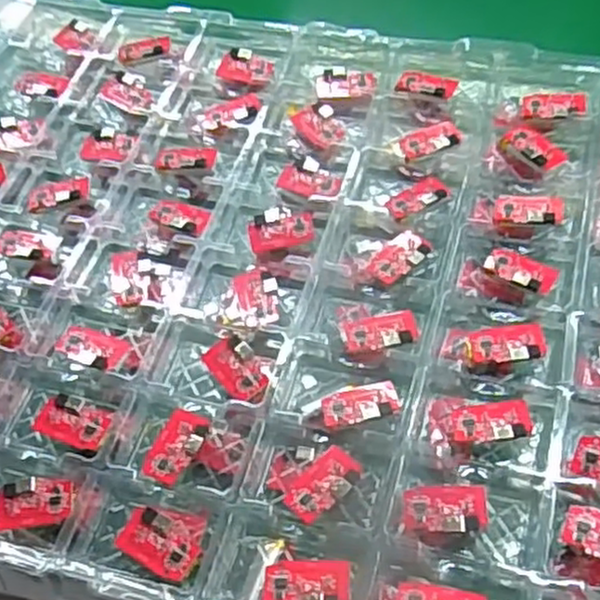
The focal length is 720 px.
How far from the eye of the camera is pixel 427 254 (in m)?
0.389

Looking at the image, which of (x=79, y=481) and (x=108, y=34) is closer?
(x=79, y=481)

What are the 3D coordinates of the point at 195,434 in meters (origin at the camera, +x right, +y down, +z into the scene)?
(-0.049, 0.063, 0.333)

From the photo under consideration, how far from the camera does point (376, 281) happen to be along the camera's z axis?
38.4 cm

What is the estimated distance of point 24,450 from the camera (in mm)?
343

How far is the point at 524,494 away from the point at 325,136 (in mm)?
243

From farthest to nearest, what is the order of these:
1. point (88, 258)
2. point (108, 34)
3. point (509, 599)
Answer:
point (108, 34), point (88, 258), point (509, 599)

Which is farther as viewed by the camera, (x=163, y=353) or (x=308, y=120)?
(x=308, y=120)

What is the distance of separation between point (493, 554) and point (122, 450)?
178mm

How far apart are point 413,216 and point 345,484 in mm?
169

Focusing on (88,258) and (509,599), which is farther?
(88,258)

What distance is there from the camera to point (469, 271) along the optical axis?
0.393 meters

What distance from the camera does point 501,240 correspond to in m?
0.393

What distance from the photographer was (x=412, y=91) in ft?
1.508

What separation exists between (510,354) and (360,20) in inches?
53.79

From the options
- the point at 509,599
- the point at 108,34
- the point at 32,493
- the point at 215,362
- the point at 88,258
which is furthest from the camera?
the point at 108,34

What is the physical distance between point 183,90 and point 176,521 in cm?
28.8

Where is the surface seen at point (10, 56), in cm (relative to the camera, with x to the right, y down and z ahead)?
(-19.8, -16.5, 51.9)

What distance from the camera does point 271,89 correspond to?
1.565 ft

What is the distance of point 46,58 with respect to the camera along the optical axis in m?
0.522

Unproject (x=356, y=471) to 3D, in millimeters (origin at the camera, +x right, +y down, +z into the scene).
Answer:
(25, 77, 316)

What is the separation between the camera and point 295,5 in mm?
1548

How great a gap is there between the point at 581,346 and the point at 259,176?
0.696 feet
